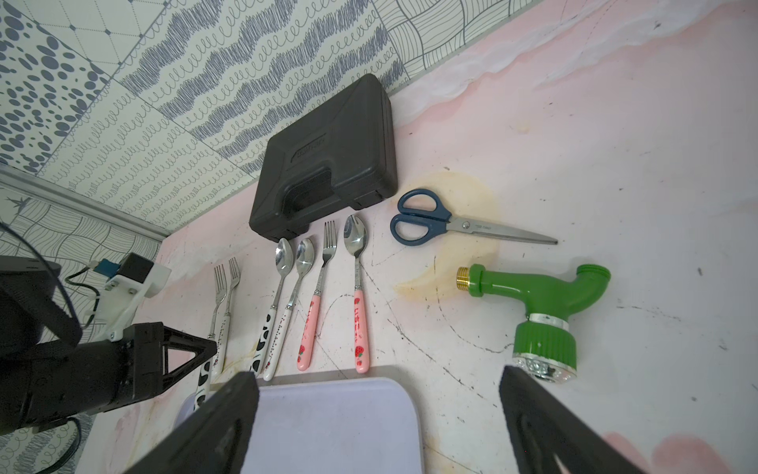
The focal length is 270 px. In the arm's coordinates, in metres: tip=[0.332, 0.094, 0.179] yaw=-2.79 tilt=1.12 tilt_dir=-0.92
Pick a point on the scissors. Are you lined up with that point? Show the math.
Scissors: at (438, 219)
Spot straight below the gripper: (480, 404)
Gap right in the picture ≈ -0.010 m
Gap up in the picture ≈ 0.164 m
Picture right, in the arm's axes = (cos(yaw), sin(yaw)) = (cos(-2.79), sin(-2.79)) = (-0.939, -0.344)
Picture up, in the arm's axes = (-sin(yaw), cos(yaw)) = (0.344, -0.939)
Move = gap right × picture right + gap up × picture up = -0.010 × (-0.939, -0.344) + 0.164 × (0.344, -0.939) = (0.066, -0.151) m
Target = tip + move = (0.332, 0.094) + (0.066, -0.151) = (0.398, -0.057) m
Length of the move = √(0.066² + (-0.151)²) = 0.165 m
Lined up (within 0.02 m)? 0.165 ≥ 0.02, so no
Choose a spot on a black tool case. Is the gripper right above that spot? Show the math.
Black tool case: at (330, 168)
Spot straight below the gripper: (480, 404)
Gap right in the picture ≈ -0.129 m
Gap up in the picture ≈ 0.247 m
Picture right, in the arm's axes = (cos(yaw), sin(yaw)) = (cos(-2.79), sin(-2.79)) = (-0.939, -0.344)
Picture up, in the arm's axes = (-sin(yaw), cos(yaw)) = (0.344, -0.939)
Move = gap right × picture right + gap up × picture up = -0.129 × (-0.939, -0.344) + 0.247 × (0.344, -0.939) = (0.206, -0.188) m
Target = tip + move = (0.332, 0.094) + (0.206, -0.188) = (0.538, -0.094) m
Length of the move = √(0.206² + (-0.188)²) = 0.279 m
Lined up (within 0.02 m)? 0.279 ≥ 0.02, so no
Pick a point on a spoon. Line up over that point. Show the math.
Spoon: at (306, 255)
Spot straight below the gripper: (480, 404)
Gap right in the picture ≈ -0.204 m
Gap up in the picture ≈ 0.172 m
Picture right, in the arm's axes = (cos(yaw), sin(yaw)) = (cos(-2.79), sin(-2.79)) = (-0.939, -0.344)
Picture up, in the arm's axes = (-sin(yaw), cos(yaw)) = (0.344, -0.939)
Move = gap right × picture right + gap up × picture up = -0.204 × (-0.939, -0.344) + 0.172 × (0.344, -0.939) = (0.251, -0.091) m
Target = tip + move = (0.332, 0.094) + (0.251, -0.091) = (0.583, 0.003) m
Length of the move = √(0.251² + (-0.091)²) = 0.267 m
Already lined up (within 0.02 m)? 0.267 ≥ 0.02, so no
